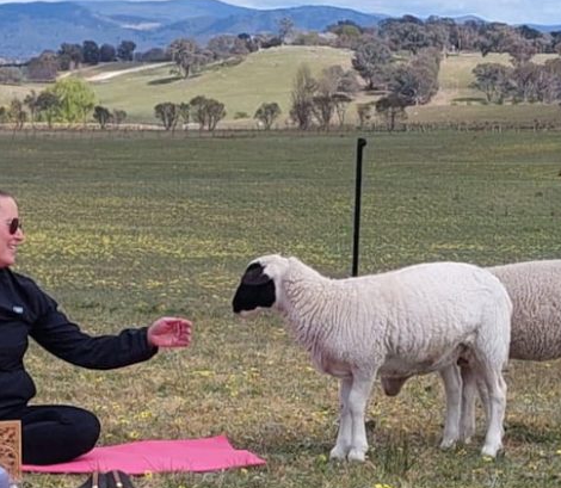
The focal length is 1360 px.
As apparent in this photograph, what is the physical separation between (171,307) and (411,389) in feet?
21.1

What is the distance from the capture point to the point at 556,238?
30528 mm

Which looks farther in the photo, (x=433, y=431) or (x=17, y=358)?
(x=433, y=431)

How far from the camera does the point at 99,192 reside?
47390 mm

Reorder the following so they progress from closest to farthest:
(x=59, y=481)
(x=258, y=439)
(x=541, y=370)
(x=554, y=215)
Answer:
(x=59, y=481) < (x=258, y=439) < (x=541, y=370) < (x=554, y=215)

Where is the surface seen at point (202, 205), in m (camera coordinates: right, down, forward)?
(-2.34, -1.14, 40.64)

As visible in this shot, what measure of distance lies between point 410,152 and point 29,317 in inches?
2430

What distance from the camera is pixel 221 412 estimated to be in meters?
11.4

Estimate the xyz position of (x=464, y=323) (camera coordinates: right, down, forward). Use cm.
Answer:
(127, 55, 957)

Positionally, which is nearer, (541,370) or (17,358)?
(17,358)

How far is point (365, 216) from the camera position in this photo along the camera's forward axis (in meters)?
35.6

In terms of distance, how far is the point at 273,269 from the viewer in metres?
9.59

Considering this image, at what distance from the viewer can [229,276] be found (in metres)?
23.3

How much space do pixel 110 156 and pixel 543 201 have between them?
3710 centimetres

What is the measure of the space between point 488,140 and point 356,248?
59.4 m

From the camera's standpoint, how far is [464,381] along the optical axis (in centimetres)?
1031

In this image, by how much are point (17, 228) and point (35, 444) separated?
1.42m

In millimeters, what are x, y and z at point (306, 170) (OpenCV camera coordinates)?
(1119, -3247, 59629)

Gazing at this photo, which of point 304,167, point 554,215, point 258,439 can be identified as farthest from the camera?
point 304,167

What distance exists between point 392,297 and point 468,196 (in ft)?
110

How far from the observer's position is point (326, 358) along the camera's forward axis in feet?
31.2

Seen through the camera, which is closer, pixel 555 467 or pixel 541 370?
pixel 555 467

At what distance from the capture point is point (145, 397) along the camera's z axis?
12067mm
